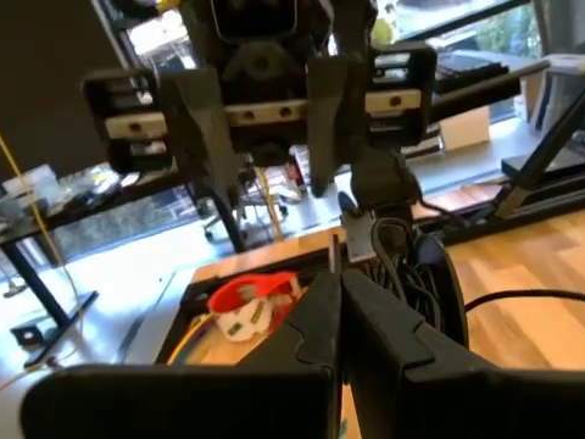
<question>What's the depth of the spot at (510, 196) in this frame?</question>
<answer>1.8ft</answer>
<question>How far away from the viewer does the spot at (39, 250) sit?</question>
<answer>10.9ft</answer>
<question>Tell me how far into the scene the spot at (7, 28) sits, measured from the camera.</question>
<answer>9.5ft</answer>
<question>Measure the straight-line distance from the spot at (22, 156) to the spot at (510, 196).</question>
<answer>11.9ft</answer>
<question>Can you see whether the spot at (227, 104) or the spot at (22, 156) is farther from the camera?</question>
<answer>the spot at (22, 156)</answer>
